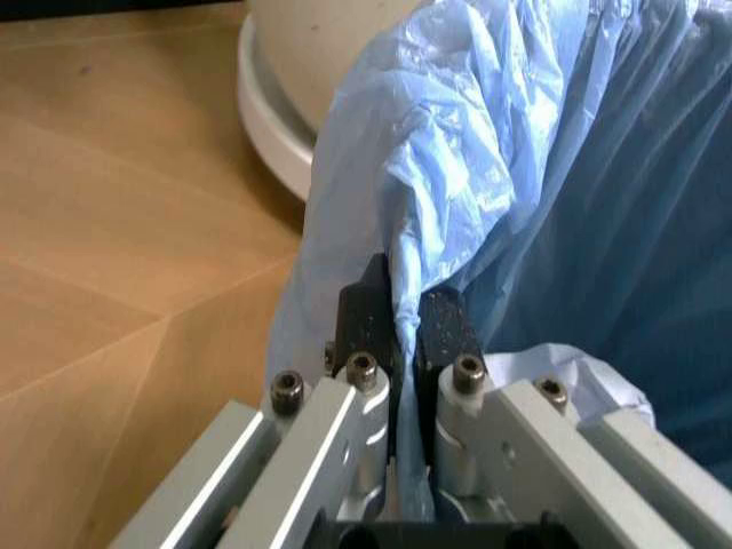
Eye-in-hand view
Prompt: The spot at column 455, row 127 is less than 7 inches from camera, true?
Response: Yes

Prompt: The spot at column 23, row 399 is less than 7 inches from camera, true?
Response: No

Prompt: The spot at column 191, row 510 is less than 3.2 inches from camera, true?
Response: Yes

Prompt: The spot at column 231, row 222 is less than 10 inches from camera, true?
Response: No

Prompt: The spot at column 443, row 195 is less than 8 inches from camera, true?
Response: Yes

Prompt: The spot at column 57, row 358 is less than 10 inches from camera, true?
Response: No

